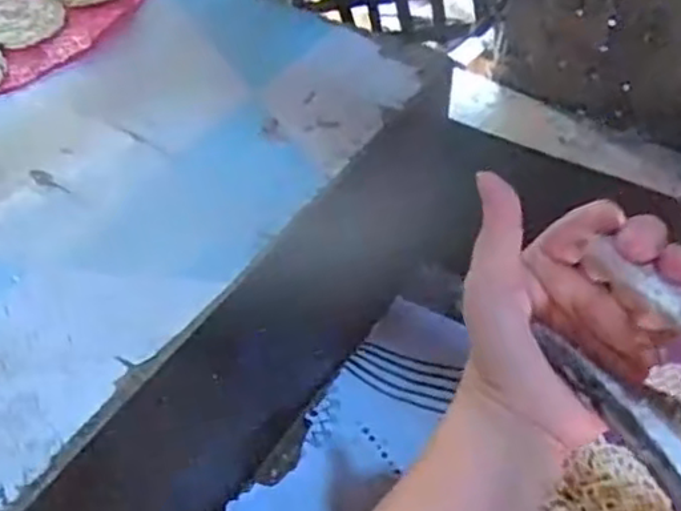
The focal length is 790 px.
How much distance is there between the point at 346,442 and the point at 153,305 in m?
0.272

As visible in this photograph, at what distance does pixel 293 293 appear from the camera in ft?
2.363

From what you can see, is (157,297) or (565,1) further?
(565,1)

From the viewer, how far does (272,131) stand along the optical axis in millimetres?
592

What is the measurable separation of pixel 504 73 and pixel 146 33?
0.407 m

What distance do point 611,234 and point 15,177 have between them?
414mm

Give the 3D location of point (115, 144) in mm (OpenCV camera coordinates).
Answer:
(-166, -82, 576)

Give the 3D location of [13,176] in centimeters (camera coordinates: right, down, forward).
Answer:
(-23.5, -5.7, 55.6)

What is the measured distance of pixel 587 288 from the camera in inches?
14.45

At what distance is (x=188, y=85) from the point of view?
626 mm

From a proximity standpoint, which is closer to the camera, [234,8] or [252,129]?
[252,129]

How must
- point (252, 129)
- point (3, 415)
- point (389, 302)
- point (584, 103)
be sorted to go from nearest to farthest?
point (3, 415)
point (252, 129)
point (389, 302)
point (584, 103)

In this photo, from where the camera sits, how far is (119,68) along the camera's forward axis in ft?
2.096

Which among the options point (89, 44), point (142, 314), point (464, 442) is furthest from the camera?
point (89, 44)

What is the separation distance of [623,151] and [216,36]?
1.394 feet

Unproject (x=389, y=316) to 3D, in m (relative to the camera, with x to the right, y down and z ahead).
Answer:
(0.046, 0.058, 0.762)

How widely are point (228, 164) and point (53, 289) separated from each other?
15.7cm

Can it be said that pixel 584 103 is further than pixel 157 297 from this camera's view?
Yes

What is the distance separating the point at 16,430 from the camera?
1.354 ft

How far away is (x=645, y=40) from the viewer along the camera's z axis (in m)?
0.777

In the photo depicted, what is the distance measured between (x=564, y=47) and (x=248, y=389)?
47.2cm

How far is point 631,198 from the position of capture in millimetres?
665

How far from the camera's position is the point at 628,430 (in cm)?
34.5
